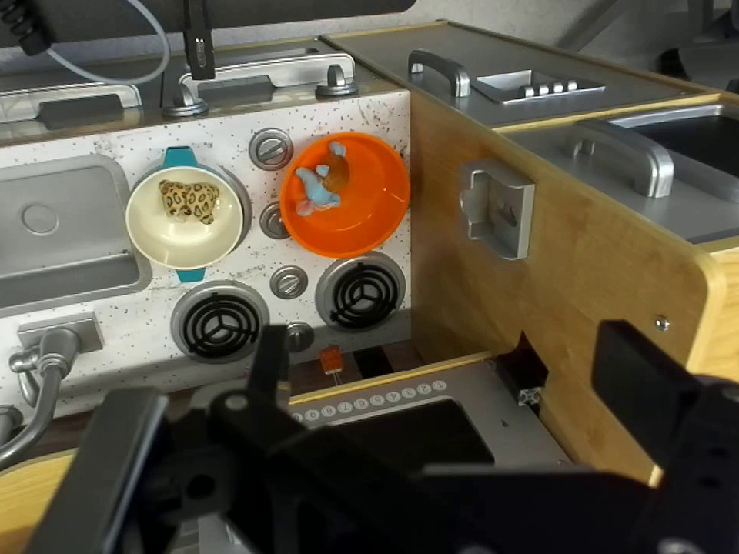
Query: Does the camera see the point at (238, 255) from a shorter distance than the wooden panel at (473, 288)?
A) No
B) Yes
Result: A
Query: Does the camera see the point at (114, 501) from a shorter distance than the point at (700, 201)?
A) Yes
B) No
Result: A
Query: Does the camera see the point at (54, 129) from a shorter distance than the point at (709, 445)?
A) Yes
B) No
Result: B
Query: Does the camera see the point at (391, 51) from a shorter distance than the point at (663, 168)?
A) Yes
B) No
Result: B
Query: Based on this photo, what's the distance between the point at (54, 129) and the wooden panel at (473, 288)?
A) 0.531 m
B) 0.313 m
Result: A
